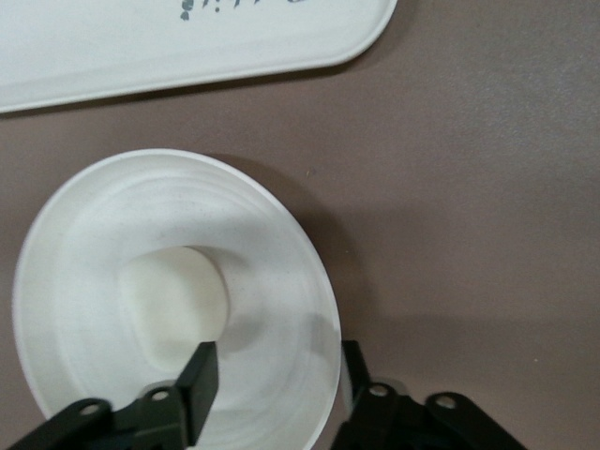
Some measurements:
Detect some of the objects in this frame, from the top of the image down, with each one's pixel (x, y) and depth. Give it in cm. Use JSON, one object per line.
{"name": "white tray", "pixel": [53, 52], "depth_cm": 21.8}
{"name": "white bowl", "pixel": [79, 337], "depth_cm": 22.9}

